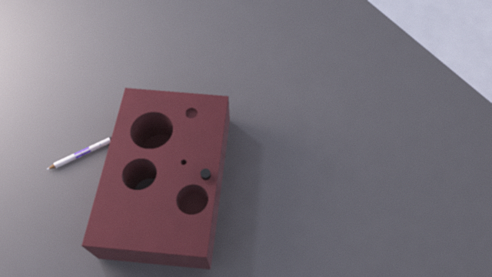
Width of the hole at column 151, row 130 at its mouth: 55 millimeters
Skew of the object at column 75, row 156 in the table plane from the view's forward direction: 59 degrees
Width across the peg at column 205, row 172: 12 millimeters
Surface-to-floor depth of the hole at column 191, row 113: 5 millimeters
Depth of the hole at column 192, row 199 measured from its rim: 28 millimeters
